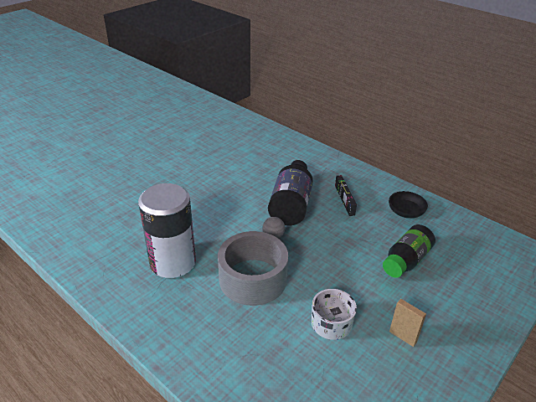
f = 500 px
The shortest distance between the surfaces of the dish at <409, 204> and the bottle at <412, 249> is 4.7 centimetres.
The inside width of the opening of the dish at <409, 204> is 5.8 centimetres.
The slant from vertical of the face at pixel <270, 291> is 0°.
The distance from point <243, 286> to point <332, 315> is 12.2 centimetres.
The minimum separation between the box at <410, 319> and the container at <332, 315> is 4.5 centimetres.
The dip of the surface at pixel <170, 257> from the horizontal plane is 90°.
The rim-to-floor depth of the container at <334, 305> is 2.8 centimetres.
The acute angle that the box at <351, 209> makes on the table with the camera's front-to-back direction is 11°.
